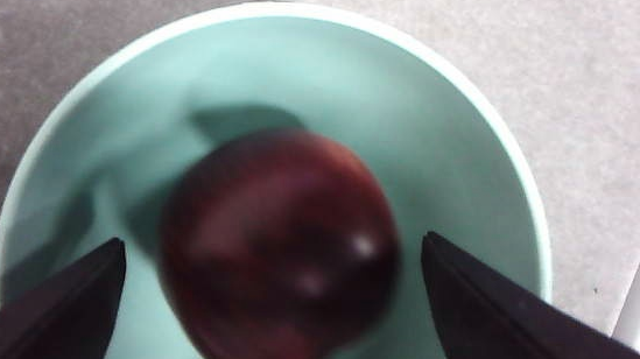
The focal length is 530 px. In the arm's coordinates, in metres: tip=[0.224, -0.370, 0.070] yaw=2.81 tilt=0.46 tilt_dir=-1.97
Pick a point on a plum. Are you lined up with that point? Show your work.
Plum: at (279, 255)
Spot straight below the gripper: (280, 250)
Offset right in the picture ≈ 0.000 m
Offset up in the picture ≈ 0.001 m
Picture right, in the arm's axes = (cos(yaw), sin(yaw)) = (cos(2.81), sin(2.81)) = (-0.946, 0.326)
Picture up, in the arm's axes = (-sin(yaw), cos(yaw)) = (-0.326, -0.946)
Move = offset right * picture right + offset up * picture up = 0.000 * (-0.946, 0.326) + 0.001 * (-0.326, -0.946) = (0.000, -0.001) m
Target = tip + move = (0.224, -0.370) + (0.000, -0.001) = (0.224, -0.371) m
Distance to move = sqrt(0.000^2 + (-0.001)^2) = 0.001 m
Lined up (within 0.02 m)? 0.001 < 0.02, so yes
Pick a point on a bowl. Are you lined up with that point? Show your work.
Bowl: at (442, 146)
Spot straight below the gripper: (280, 250)
Offset right in the picture ≈ 0.044 m
Offset up in the picture ≈ 0.025 m
Picture right, in the arm's axes = (cos(yaw), sin(yaw)) = (cos(2.81), sin(2.81)) = (-0.946, 0.326)
Picture up, in the arm's axes = (-sin(yaw), cos(yaw)) = (-0.326, -0.946)
Move = offset right * picture right + offset up * picture up = 0.044 * (-0.946, 0.326) + 0.025 * (-0.326, -0.946) = (-0.050, -0.009) m
Target = tip + move = (0.224, -0.370) + (-0.050, -0.009) = (0.174, -0.379) m
Distance to move = sqrt((-0.050)^2 + (-0.009)^2) = 0.051 m
Lined up (within 0.02 m)? 0.051 >= 0.02, so no
